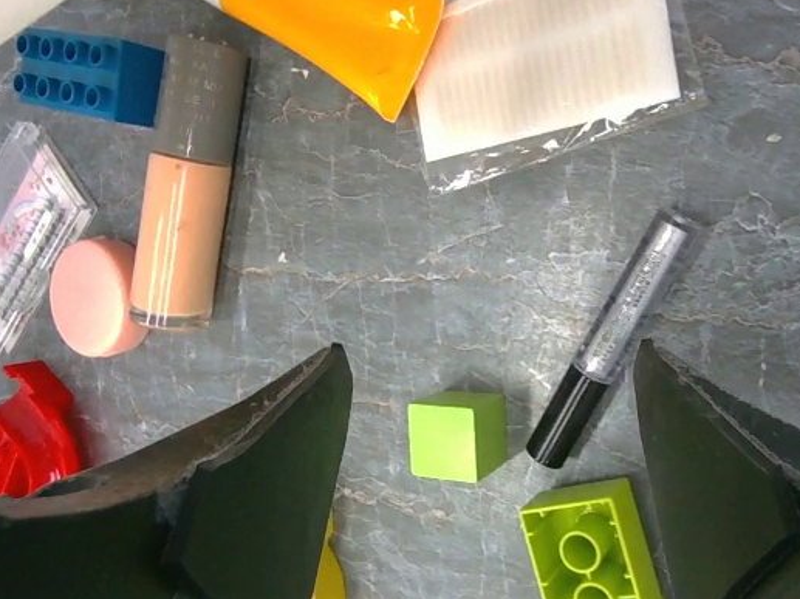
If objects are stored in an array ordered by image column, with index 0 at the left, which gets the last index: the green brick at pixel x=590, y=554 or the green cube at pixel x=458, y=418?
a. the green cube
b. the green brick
b
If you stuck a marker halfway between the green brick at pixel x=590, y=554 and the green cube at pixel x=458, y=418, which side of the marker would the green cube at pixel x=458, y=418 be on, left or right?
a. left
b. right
a
